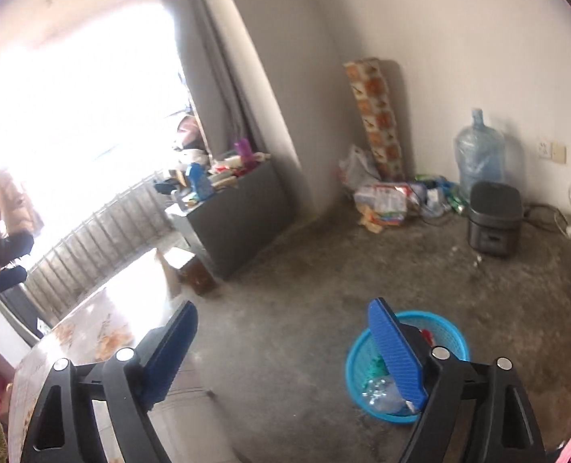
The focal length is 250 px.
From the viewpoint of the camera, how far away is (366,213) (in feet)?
4.013

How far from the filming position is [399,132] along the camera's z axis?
4.354 ft

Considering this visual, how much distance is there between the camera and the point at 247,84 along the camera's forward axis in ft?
4.036

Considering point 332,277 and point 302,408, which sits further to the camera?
point 332,277

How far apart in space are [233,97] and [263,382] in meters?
1.473

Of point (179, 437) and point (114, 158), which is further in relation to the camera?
point (114, 158)

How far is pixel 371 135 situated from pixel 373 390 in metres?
1.292

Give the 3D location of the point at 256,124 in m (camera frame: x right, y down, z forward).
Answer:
(-0.178, -0.657, 1.413)

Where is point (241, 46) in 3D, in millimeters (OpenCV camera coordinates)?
(-236, -995, 1041)

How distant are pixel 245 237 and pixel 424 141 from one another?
3.847ft

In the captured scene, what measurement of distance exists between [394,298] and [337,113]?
1102 mm

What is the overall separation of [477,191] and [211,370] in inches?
49.43

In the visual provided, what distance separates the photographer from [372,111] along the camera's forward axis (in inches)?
45.73

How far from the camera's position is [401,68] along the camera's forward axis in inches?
40.94

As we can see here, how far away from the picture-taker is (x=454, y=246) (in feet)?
2.805

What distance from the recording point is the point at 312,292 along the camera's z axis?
3.186ft

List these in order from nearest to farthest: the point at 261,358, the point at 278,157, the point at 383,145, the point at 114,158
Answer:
the point at 261,358 → the point at 383,145 → the point at 278,157 → the point at 114,158

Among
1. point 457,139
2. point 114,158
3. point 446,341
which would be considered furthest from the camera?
point 114,158

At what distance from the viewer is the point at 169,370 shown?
0.076 meters

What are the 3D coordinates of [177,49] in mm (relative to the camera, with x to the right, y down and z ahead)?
(-624, -1064, 1044)

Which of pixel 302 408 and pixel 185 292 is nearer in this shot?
pixel 302 408

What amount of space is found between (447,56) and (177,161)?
1.748m

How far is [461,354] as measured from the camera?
0.359 meters
